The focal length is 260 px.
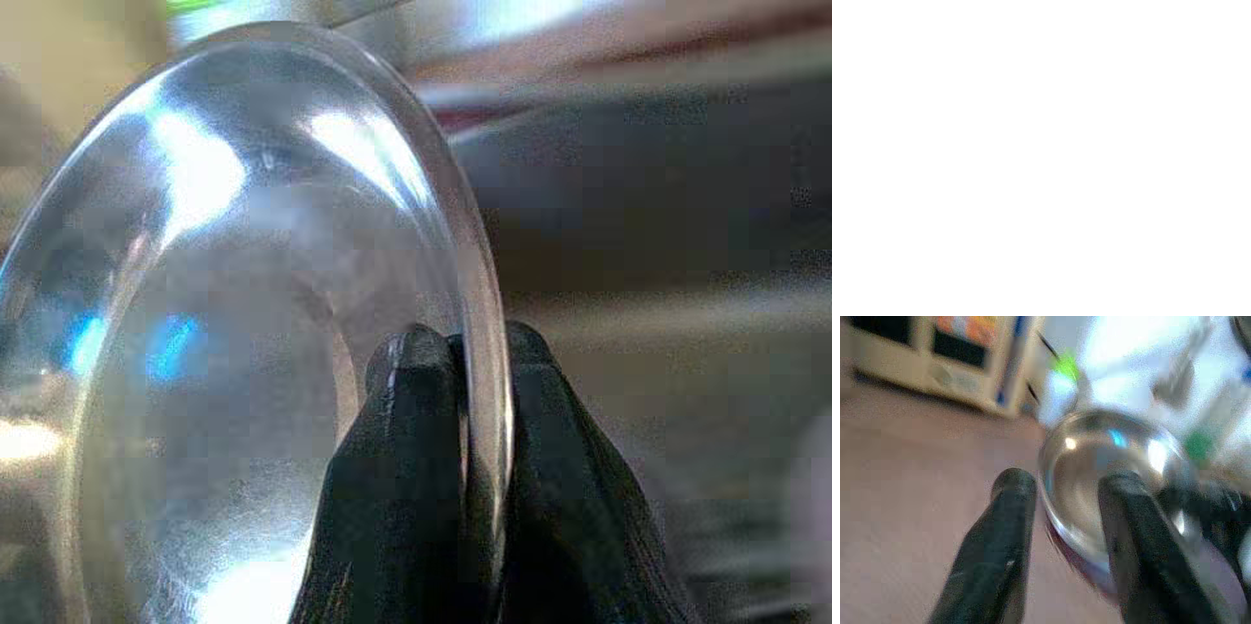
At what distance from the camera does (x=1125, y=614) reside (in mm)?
71

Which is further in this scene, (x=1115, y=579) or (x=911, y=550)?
(x=911, y=550)

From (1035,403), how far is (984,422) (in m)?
0.133

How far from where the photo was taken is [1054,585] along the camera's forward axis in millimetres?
180

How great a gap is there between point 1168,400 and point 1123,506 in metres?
0.526

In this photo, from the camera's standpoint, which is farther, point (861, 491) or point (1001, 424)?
point (1001, 424)

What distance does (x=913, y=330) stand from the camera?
29.3 centimetres

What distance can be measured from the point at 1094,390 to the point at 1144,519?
1.541 ft

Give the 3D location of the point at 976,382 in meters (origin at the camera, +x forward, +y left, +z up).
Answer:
(0.327, 0.090, 0.113)

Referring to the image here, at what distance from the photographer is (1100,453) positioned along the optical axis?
0.888 ft

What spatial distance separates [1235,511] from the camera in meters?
0.187

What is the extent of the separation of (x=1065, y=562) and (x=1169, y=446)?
6.30 inches

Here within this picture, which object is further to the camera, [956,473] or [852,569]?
[956,473]

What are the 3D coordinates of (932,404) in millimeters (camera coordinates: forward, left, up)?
(348, 157, 91)

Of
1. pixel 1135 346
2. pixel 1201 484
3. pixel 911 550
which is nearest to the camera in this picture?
pixel 911 550

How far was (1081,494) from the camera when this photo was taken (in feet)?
0.782

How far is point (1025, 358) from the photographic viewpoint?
32.2cm

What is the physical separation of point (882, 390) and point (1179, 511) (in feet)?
1.227

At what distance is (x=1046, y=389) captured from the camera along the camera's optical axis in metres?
0.397

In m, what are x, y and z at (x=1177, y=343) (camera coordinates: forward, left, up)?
(0.470, -0.240, 0.236)

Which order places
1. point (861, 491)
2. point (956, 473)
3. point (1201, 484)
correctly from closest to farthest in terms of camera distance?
point (861, 491) < point (1201, 484) < point (956, 473)

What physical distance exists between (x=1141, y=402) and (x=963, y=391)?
14.02 inches

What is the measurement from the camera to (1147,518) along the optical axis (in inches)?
2.66
